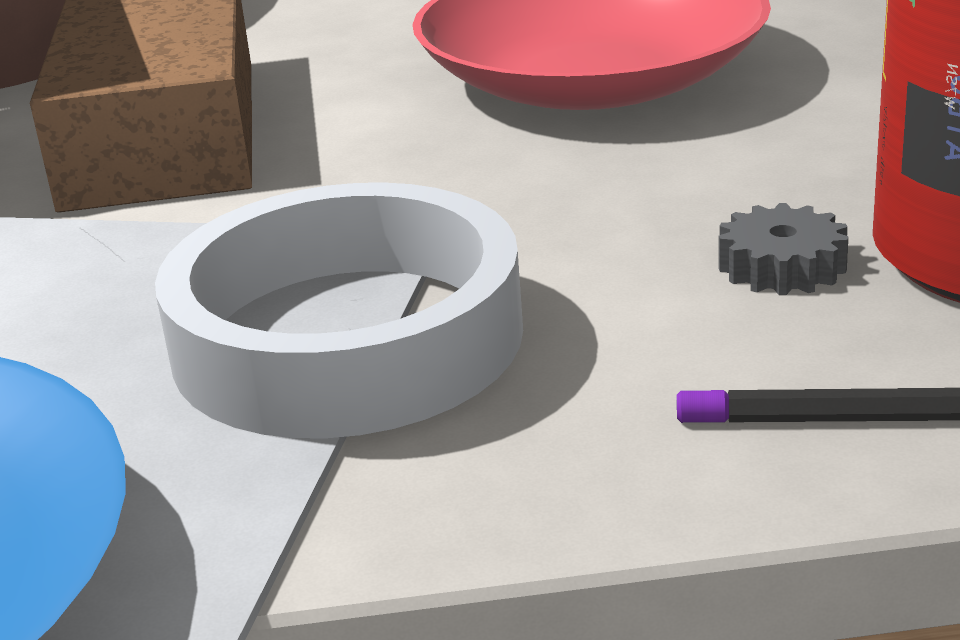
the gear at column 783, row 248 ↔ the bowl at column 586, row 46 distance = 194 millimetres.
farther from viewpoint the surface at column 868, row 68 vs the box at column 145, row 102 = The surface at column 868, row 68.
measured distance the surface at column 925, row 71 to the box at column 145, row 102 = 240 millimetres.
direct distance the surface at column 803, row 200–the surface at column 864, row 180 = 24 millimetres.
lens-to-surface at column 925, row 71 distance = 374 millimetres.
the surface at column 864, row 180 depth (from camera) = 470 millimetres.
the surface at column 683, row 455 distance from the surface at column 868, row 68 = 254 millimetres.
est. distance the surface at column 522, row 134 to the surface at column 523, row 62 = 60 millimetres.
